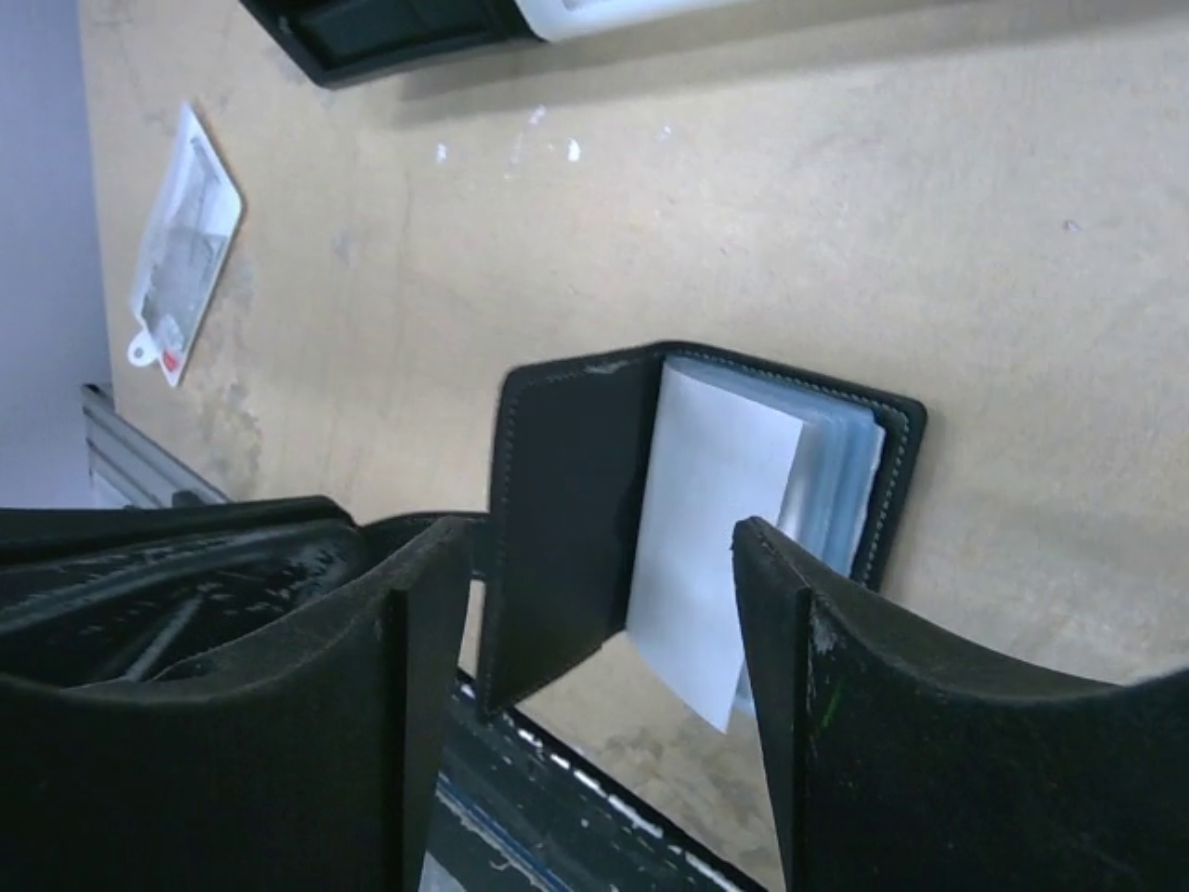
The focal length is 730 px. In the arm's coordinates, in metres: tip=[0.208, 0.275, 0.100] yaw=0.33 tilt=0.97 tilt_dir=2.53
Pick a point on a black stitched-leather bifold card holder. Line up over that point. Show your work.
Black stitched-leather bifold card holder: at (634, 454)
Going straight down, the gripper lands at: (749, 487)
Error right in the picture ≈ -0.039 m
Error up in the picture ≈ 0.005 m
Picture right, in the arm's axes = (cos(yaw), sin(yaw)) = (cos(0.33), sin(0.33)) = (0.946, 0.324)
Picture up, in the arm's axes = (-sin(yaw), cos(yaw)) = (-0.324, 0.946)
Move = error right × picture right + error up × picture up = -0.039 × (0.946, 0.324) + 0.005 × (-0.324, 0.946) = (-0.039, -0.008) m
Target = tip + move = (0.208, 0.275) + (-0.039, -0.008) = (0.169, 0.267) m
Distance to move = √((-0.039)² + (-0.008)²) = 0.040 m
Lined up before moving (within 0.02 m)? 0.040 ≥ 0.02, so no
